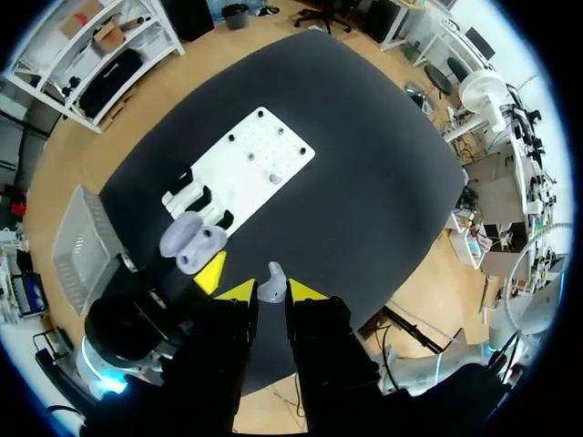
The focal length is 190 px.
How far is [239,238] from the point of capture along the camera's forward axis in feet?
1.17

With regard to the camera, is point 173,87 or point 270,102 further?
point 173,87

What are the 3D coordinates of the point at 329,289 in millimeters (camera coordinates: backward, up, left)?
(-352, -151, -98)

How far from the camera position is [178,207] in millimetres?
352

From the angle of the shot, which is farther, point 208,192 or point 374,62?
point 374,62

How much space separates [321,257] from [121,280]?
32.6 cm

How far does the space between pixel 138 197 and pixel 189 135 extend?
0.616 feet

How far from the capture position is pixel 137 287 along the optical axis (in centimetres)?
15.1

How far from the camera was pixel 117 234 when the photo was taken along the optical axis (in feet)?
1.16

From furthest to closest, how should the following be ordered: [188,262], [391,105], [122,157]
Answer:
[122,157] > [391,105] > [188,262]

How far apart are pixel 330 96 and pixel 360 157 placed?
0.537 ft

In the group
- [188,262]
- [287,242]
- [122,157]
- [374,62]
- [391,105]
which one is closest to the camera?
[188,262]

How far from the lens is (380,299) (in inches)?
13.79

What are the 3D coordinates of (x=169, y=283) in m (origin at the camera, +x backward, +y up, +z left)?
(-0.348, -0.153, 0.236)

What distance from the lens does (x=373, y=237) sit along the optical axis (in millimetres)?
360

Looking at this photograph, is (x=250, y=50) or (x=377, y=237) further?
(x=250, y=50)

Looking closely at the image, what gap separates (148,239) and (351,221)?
17.12 inches

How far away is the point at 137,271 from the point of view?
0.16 metres

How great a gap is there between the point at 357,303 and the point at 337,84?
512mm

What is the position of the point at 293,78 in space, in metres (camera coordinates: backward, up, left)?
(-0.384, 0.324, -0.034)

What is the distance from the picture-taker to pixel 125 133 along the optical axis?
1.15 meters

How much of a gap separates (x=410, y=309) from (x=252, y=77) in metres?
1.51

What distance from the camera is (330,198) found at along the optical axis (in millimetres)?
364
